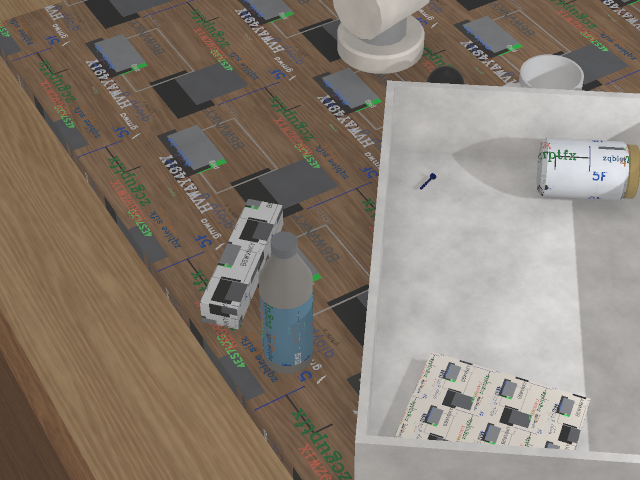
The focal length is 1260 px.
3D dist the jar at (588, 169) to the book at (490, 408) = 1.3 feet
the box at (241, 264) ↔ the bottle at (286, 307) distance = 0.6 feet
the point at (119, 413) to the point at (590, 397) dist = 4.4 feet
